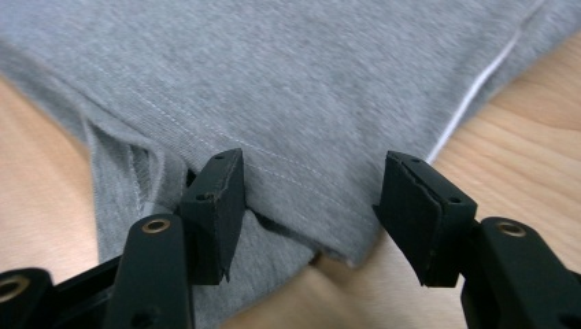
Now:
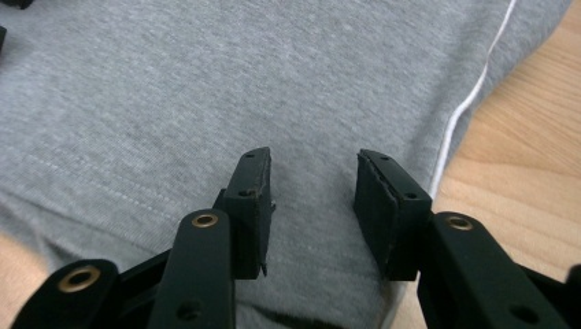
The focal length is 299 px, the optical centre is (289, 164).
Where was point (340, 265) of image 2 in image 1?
hidden
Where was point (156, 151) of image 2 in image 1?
[255, 87]
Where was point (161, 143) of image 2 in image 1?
[258, 80]
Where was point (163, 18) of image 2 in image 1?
out of view
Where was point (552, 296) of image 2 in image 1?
on the gripper
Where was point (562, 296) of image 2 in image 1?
on the gripper
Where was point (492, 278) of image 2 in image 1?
on the gripper
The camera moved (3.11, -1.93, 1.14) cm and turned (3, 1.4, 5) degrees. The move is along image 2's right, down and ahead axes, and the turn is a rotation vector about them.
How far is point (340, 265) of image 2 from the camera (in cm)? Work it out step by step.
Match in image 1: hidden, so can't triangulate
Estimated depth ≈ 8.7 cm
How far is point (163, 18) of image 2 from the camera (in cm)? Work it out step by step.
Match in image 1: out of view, so can't triangulate
Estimated depth ≈ 13.4 cm
